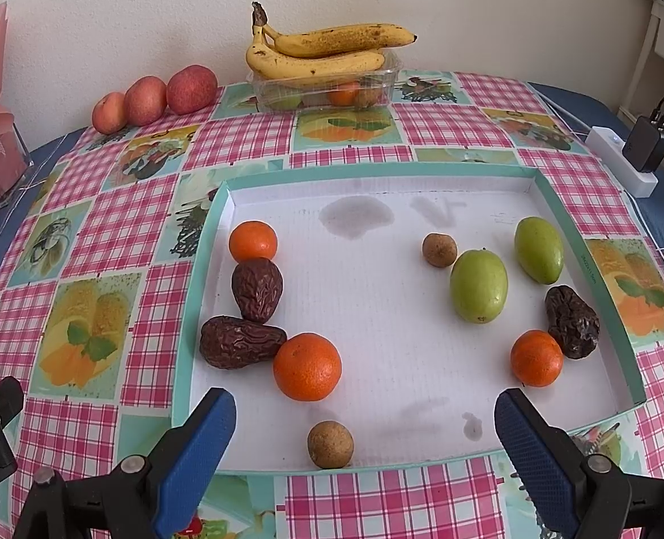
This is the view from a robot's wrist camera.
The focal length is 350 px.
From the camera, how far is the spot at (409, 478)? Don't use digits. seventeen centimetres
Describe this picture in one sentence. A gripper reaches over a shallow white tray holding orange, green, brown and dark wrinkled fruits, on a checked tablecloth with bananas and reddish round fruits behind it.
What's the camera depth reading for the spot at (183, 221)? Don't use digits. thirty-one centimetres
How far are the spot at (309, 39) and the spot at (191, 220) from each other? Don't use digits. twenty-seven centimetres
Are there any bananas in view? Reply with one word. Yes
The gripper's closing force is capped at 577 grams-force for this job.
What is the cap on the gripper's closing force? The closing force is capped at 577 grams-force.
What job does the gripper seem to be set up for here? It seems to be set up to pick up or sort the small fruits in the tray.
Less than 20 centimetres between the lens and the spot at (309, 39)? no
